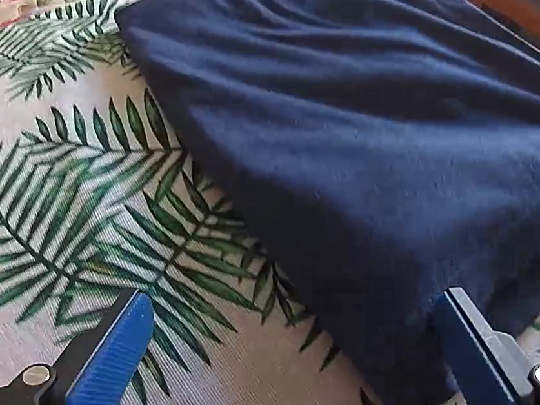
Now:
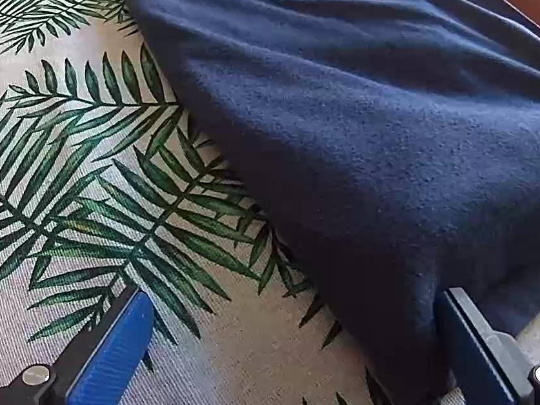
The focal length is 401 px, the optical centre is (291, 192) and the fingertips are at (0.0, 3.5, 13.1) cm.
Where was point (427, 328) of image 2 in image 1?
[416, 346]
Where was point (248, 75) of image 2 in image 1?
[247, 119]
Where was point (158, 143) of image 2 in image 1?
[165, 188]
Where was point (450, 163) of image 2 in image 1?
[433, 197]
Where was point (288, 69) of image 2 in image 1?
[284, 112]
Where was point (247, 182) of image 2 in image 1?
[249, 221]
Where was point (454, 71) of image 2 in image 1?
[443, 99]
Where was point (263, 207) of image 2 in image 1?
[264, 245]
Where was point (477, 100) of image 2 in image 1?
[465, 128]
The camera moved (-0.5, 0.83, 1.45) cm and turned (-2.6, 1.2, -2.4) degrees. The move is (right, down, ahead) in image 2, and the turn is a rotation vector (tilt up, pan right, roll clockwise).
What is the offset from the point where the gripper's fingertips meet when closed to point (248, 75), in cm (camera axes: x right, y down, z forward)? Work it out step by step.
In image 1: (247, 119)
Lens distortion: too large to triangulate
Depth by eye ≈ 17.0 cm
Right of the camera ≈ -1.9 cm
Down from the camera ≈ -5.2 cm
Offset = (right, down, depth) − fingertips = (-1.9, -5.2, 17.0) − (0.0, 3.5, 13.1) = (-1.9, -8.7, 3.9) cm
Would the fingertips close on that exact spot? no
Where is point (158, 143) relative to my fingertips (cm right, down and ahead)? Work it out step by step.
In image 1: (165, 188)
Lens distortion: too large to triangulate
Depth by eye ≈ 16.3 cm
Right of the camera ≈ -5.7 cm
Down from the camera ≈ -2.1 cm
Offset = (right, down, depth) − fingertips = (-5.7, -2.1, 16.3) − (0.0, 3.5, 13.1) = (-5.7, -5.6, 3.2) cm
Would the fingertips close on that exact spot? no
